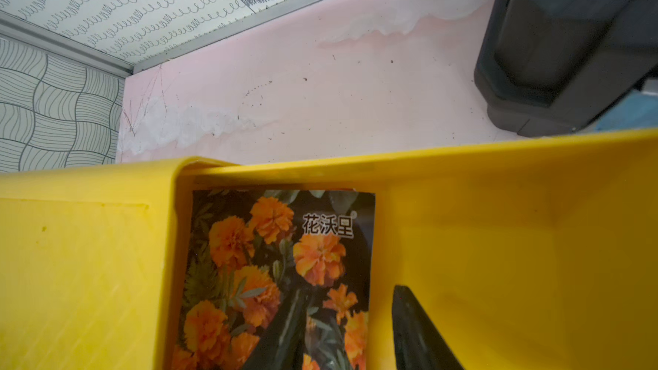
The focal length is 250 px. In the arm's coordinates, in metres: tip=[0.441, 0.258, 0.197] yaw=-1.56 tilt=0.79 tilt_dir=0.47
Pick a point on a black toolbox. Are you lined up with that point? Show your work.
Black toolbox: at (571, 37)
Going straight down, the gripper lands at: (358, 294)
Offset right in the image ≈ 0.085 m
Offset up in the image ≈ 0.091 m
Image right, in the arm's axes = (cos(yaw), sin(yaw)) = (cos(-1.56), sin(-1.56)) = (0.011, -1.000)
Image up, in the arm's axes = (-sin(yaw), cos(yaw)) = (1.000, 0.011)
Move = offset right × image right + offset up × image up = 0.085 × (0.011, -1.000) + 0.091 × (1.000, 0.011) = (0.092, -0.084) m
New position = tip + move = (0.441, 0.258) + (0.092, -0.084) = (0.533, 0.174) m
Length of the move = √(0.092² + (-0.084)²) = 0.125 m
Lined up (within 0.02 m)? 0.125 ≥ 0.02, so no
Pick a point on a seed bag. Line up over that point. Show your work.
Seed bag: at (271, 257)
Going straight down, the gripper lands at: (358, 294)
Offset right in the image ≈ -0.044 m
Offset up in the image ≈ 0.011 m
Image right, in the arm's axes = (cos(yaw), sin(yaw)) = (cos(-1.56), sin(-1.56)) = (0.011, -1.000)
Image up, in the arm's axes = (-sin(yaw), cos(yaw)) = (1.000, 0.011)
Move = offset right × image right + offset up × image up = -0.044 × (0.011, -1.000) + 0.011 × (1.000, 0.011) = (0.011, 0.044) m
New position = tip + move = (0.441, 0.258) + (0.011, 0.044) = (0.452, 0.302) m
Length of the move = √(0.011² + 0.044²) = 0.045 m
Lined up to begin with (within 0.02 m)? 0.045 ≥ 0.02, so no
